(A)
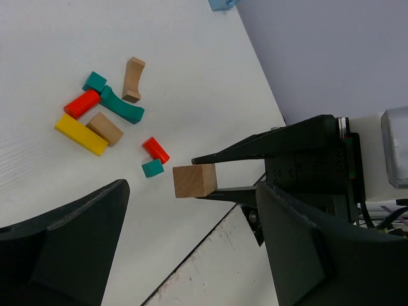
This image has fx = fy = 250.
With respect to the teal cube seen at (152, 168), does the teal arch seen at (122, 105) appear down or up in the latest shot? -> up
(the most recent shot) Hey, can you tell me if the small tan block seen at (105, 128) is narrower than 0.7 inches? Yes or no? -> no
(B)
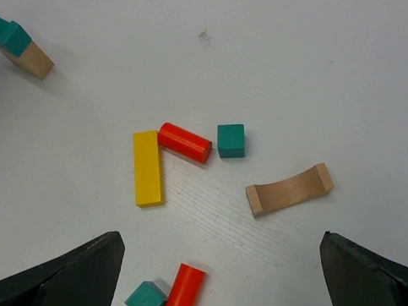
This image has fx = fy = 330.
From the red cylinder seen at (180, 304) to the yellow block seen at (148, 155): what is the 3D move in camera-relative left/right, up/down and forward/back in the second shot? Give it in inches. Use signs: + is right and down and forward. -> -1, -5, 2
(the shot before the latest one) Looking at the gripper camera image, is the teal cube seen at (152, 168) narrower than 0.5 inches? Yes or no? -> no
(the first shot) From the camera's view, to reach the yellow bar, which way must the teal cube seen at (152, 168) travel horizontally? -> left
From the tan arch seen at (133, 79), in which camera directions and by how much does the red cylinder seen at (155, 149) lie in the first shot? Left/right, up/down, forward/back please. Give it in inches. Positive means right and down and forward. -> 2, 5, 0
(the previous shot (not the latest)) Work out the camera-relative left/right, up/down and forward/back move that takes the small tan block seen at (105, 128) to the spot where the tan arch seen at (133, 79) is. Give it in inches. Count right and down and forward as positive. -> 1, -4, 2
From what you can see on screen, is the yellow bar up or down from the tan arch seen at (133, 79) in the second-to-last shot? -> down
